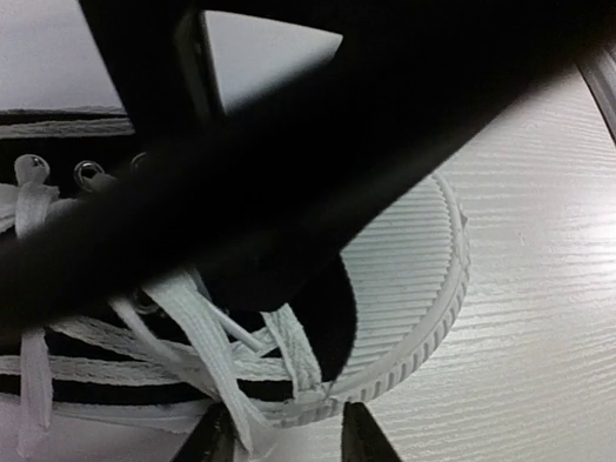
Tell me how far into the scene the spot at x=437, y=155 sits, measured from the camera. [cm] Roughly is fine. Somewhere near 6 cm.
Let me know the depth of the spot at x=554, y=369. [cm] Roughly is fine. 15 cm or so.
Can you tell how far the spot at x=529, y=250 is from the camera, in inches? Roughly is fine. It's about 6 in away.
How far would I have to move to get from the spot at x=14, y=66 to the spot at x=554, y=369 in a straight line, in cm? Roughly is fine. My estimate is 30 cm.
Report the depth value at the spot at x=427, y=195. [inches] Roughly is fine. Close to 5 in.
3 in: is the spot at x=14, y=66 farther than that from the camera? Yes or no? Yes
